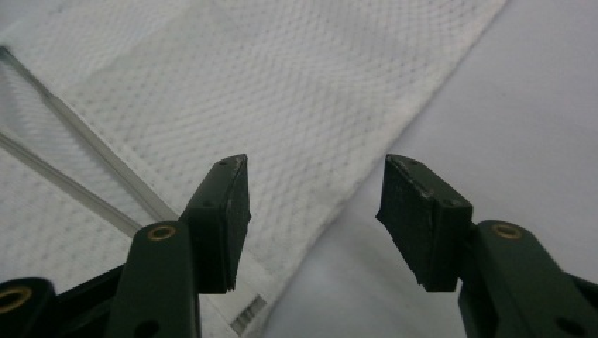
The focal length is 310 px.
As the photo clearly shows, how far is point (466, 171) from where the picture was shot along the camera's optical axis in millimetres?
142

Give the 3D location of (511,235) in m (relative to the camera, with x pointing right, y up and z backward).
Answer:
(0.046, -0.014, -0.065)

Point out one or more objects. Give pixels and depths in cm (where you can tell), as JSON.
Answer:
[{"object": "white mesh bag", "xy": [282, 92]}, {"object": "pale blue-grey table cover", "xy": [536, 119], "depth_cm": 14.8}, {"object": "small printed label", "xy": [250, 314], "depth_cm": 12.5}]

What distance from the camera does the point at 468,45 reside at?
0.565 feet

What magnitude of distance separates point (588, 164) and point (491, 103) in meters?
0.048

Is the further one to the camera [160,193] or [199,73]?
[199,73]

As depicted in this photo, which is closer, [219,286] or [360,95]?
[219,286]

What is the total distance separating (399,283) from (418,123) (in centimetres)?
8.0

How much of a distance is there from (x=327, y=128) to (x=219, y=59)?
8.6 centimetres

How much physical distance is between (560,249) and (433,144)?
66 millimetres

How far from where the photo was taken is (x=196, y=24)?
0.203m

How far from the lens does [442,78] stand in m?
0.165

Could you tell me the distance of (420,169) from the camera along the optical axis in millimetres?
88

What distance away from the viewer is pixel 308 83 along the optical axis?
6.92 inches

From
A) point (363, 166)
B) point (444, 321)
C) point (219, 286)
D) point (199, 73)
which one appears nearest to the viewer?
point (219, 286)

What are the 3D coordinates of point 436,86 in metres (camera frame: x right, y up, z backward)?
(0.074, 0.044, -0.163)

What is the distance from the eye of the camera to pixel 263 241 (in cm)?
13.7

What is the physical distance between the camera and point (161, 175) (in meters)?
0.162
